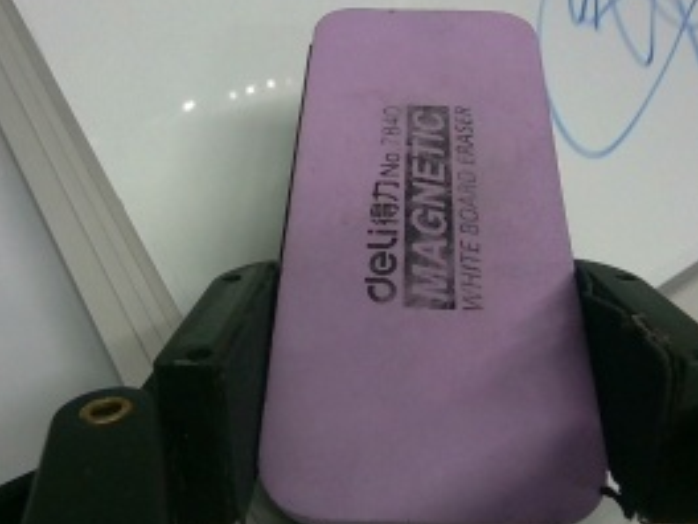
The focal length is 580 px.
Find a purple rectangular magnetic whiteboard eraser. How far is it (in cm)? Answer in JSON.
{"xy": [432, 424], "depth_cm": 8.2}
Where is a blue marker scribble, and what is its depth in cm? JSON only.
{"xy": [664, 27], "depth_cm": 23.8}
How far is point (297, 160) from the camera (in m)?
0.102
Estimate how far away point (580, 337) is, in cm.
9.0
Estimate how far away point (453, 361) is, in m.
0.087
